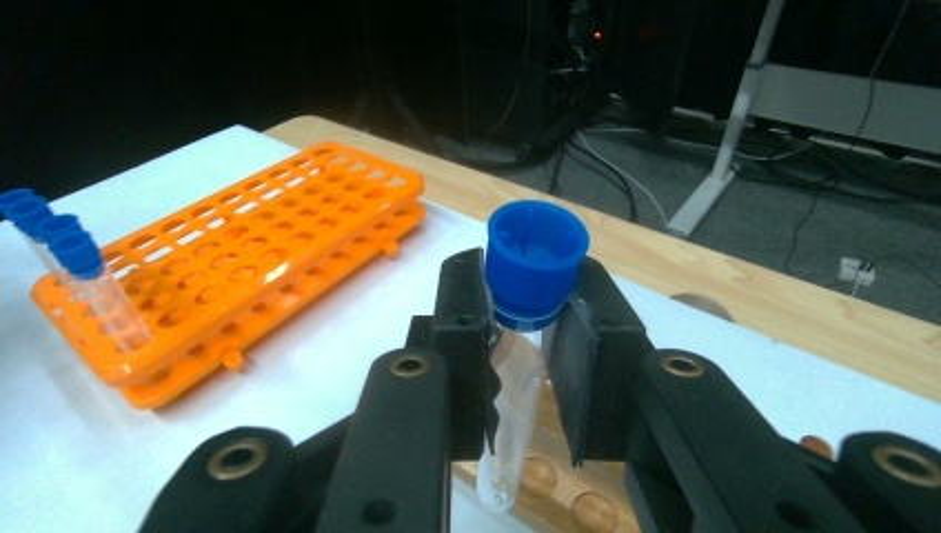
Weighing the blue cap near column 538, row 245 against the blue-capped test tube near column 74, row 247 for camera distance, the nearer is the blue cap.
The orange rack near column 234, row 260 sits 31.2 centimeters from the camera.
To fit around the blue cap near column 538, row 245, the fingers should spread 1.5 centimeters.
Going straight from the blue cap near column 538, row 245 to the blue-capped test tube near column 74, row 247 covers 23.0 centimeters.
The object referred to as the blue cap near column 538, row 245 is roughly 2.3 centimeters long.
